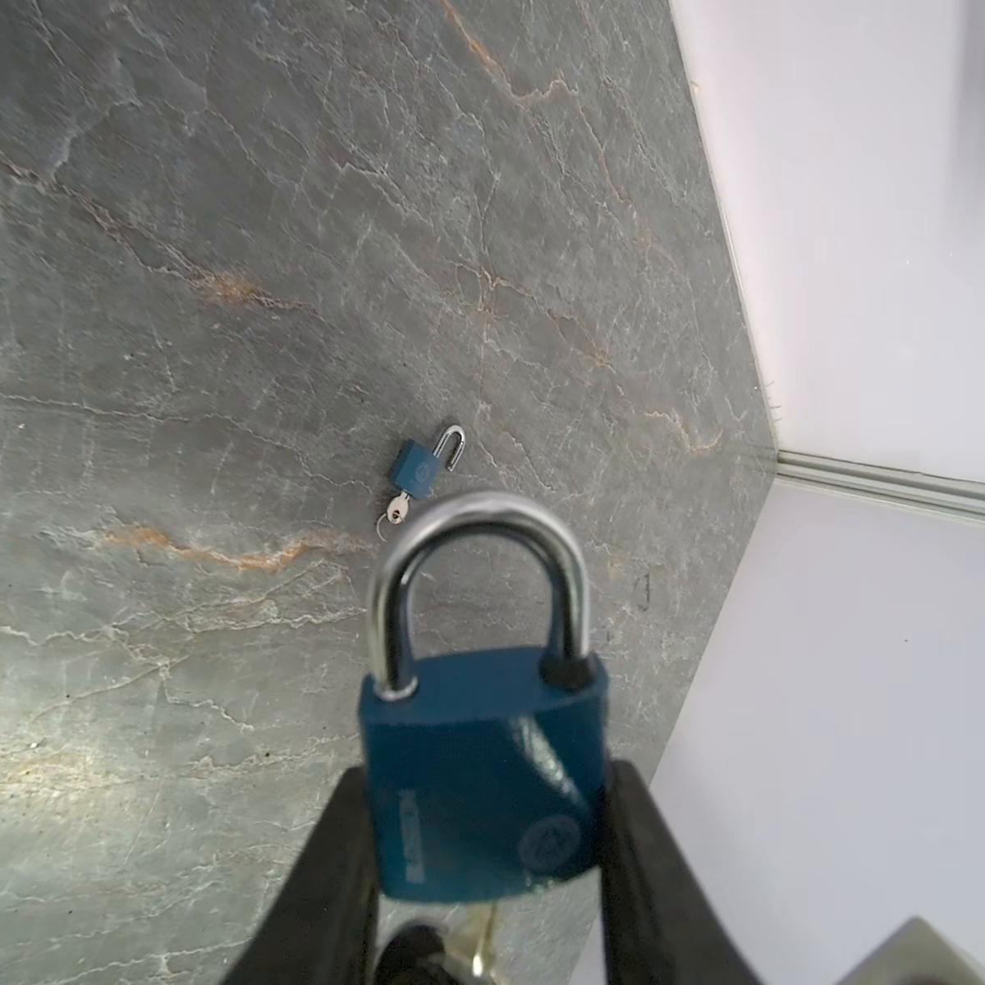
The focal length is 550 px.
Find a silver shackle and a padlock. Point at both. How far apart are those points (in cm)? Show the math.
Silver shackle: at (491, 510), depth ≈ 7.7 cm
Padlock: at (485, 750), depth ≈ 7.8 cm
Gap in the image plane ≈ 3.2 cm
Depth gap = 7.8 − 7.7 = 0.1 cm
Straight-line distance = √(gap in the image plane² + depth gap²) = √(3.2² + 0.1²) = 3.2 cm
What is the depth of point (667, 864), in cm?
7.1
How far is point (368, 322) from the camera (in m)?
0.273
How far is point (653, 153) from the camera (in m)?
0.416
